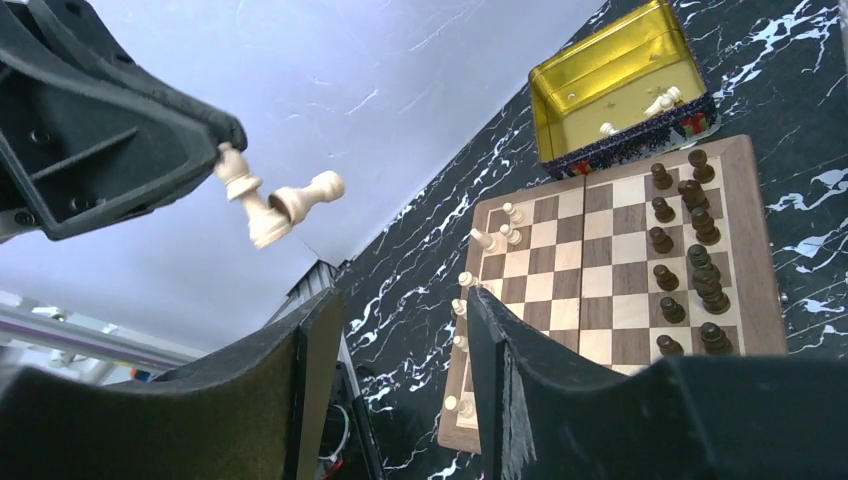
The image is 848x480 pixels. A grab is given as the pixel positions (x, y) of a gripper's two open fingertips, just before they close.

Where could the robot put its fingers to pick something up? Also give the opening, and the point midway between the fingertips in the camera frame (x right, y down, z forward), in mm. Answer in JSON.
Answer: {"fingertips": [[683, 292], [741, 289]], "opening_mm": 37, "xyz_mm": [209, 34, 313]}

